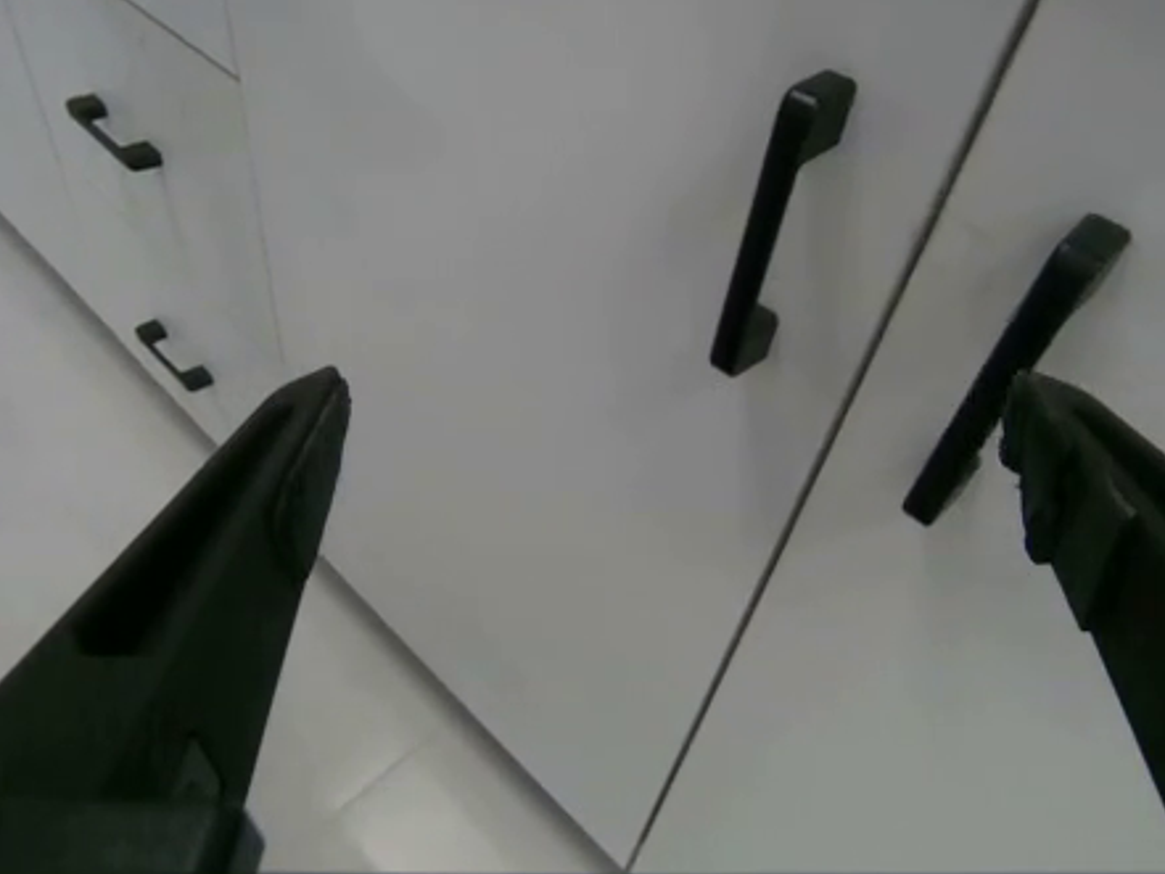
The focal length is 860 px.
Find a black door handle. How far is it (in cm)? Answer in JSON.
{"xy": [1081, 260], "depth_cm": 18.7}
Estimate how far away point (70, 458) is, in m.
0.937
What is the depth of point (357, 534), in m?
0.678
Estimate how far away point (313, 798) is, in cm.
72.9
